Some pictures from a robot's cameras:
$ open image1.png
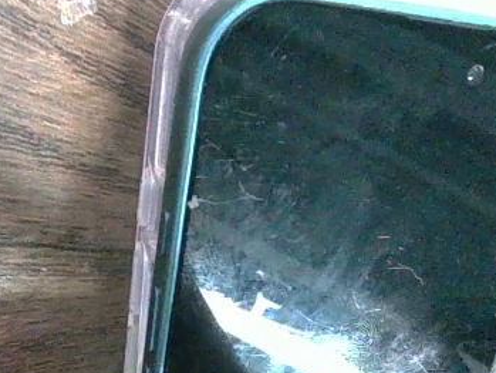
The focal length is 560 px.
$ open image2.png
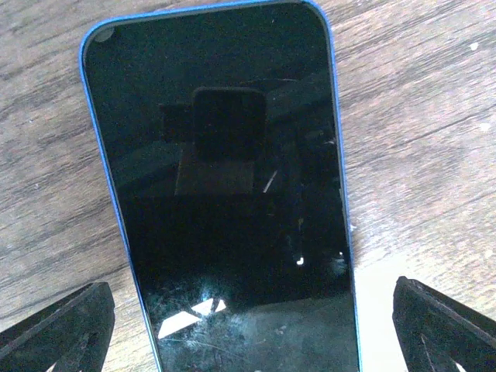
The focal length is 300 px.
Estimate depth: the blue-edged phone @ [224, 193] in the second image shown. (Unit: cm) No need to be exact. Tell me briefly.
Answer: The depth is 9 cm.
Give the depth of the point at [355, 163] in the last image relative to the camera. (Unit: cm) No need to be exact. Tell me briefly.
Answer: It's roughly 10 cm from the lens.
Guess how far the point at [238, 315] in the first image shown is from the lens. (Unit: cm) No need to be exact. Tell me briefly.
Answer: Depth: 9 cm.
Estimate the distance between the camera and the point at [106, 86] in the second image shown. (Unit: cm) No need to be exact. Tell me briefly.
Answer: Somewhere near 8 cm.
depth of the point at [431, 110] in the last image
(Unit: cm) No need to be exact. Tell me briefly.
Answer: Looks like 10 cm.
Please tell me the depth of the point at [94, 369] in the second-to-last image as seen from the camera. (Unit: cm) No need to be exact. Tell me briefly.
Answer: Its depth is about 9 cm.
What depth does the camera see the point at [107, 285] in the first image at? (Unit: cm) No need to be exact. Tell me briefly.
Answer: Its depth is about 9 cm.
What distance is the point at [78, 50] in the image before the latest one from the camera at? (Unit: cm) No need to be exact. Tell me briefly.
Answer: 7 cm.
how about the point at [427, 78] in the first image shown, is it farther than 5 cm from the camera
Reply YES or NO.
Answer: YES
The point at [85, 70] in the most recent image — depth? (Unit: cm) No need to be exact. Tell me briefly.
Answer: It's about 8 cm away.
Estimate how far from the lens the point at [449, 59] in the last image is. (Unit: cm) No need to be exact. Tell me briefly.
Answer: Roughly 10 cm.
